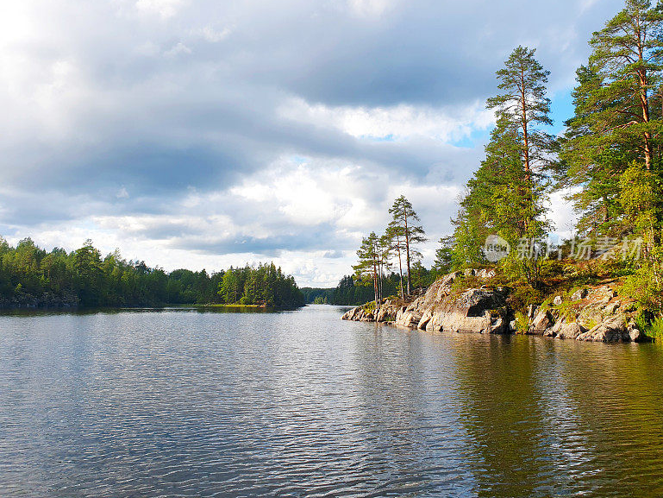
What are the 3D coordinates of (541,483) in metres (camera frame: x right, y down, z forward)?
(4.54, 5.08, 9.64)

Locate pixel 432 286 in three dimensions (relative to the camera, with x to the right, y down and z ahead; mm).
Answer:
(14964, 5509, 65903)

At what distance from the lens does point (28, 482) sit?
10.1m

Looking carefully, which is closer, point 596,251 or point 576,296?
point 576,296

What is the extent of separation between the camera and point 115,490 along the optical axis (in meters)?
9.59

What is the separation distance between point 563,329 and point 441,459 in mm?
34041

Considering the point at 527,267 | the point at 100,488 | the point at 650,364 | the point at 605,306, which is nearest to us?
the point at 100,488

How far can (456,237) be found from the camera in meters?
77.2

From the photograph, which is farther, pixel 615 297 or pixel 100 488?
pixel 615 297

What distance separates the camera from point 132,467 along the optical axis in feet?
35.9

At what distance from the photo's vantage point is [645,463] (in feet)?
34.8

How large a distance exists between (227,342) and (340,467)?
3166 centimetres

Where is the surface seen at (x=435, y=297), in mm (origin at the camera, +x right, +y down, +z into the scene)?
(14220, 6589, 60561)

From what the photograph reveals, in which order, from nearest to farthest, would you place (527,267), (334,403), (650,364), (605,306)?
1. (334,403)
2. (650,364)
3. (605,306)
4. (527,267)

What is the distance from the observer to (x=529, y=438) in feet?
41.5

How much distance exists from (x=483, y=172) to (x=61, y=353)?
51530mm

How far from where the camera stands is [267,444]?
41.5ft

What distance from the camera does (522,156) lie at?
179 ft

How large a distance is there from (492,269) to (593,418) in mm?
45135

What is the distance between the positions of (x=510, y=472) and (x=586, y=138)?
3984 centimetres

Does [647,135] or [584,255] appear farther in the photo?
[584,255]

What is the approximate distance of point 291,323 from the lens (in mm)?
74466

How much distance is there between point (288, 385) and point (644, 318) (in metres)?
30.4
